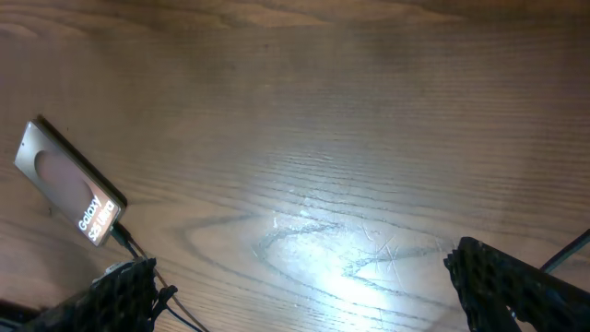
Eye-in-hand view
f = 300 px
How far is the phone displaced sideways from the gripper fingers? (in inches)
11 inches to the left
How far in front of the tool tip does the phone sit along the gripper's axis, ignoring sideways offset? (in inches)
10 inches
